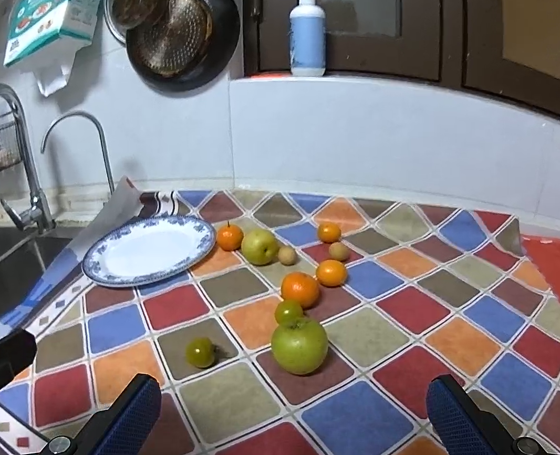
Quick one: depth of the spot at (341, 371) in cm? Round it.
27 cm
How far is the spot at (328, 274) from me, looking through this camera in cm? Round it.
38 cm
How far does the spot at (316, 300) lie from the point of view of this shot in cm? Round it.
37 cm
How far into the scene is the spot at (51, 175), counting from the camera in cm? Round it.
72 cm
